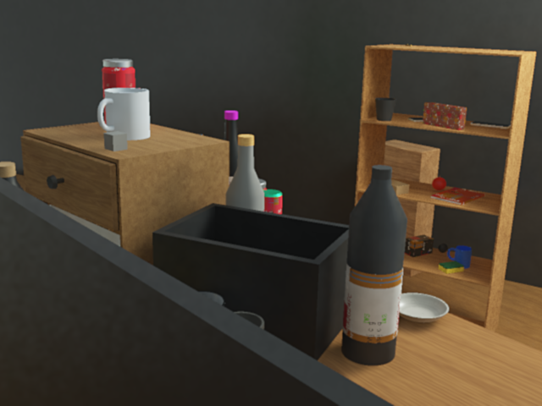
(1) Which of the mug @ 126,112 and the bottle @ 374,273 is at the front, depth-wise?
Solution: bottle
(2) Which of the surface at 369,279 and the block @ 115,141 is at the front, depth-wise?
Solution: surface at 369,279
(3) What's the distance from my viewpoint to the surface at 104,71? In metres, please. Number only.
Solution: 1.37
